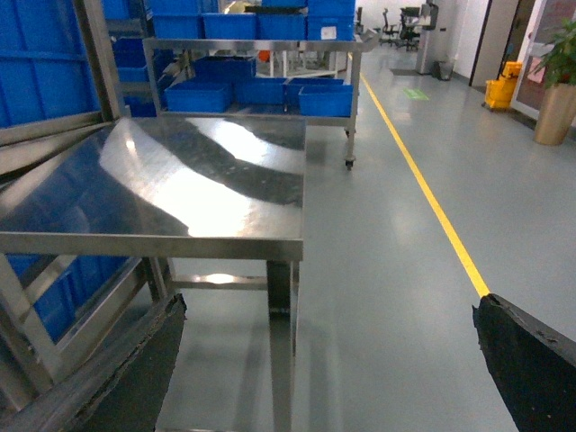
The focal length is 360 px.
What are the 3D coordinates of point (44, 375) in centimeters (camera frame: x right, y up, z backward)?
(-49.6, -30.1, -71.6)

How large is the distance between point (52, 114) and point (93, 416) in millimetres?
1051

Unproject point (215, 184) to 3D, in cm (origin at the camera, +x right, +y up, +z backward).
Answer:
(-14.5, 7.4, -66.7)

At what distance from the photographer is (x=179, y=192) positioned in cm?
64.0

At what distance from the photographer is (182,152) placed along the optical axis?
81.4 centimetres

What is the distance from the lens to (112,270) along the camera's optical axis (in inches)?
49.72

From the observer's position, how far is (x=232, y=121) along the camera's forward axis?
3.404 ft

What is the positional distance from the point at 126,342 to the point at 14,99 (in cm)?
95.6

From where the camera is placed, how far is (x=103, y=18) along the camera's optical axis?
93.4 centimetres

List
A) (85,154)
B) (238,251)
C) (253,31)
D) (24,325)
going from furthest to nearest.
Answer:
(253,31)
(85,154)
(24,325)
(238,251)

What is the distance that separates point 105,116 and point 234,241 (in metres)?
0.756

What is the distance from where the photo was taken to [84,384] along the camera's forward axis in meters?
0.066

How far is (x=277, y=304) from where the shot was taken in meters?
0.576

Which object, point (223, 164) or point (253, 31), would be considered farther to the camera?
point (253, 31)

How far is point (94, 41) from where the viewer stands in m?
0.922

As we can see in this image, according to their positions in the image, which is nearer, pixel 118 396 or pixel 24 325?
pixel 118 396

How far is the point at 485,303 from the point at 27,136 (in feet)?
3.066

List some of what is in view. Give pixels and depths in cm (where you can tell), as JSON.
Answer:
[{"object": "steel table", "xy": [163, 193], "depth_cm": 63.6}, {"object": "steel cart", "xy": [262, 46]}]
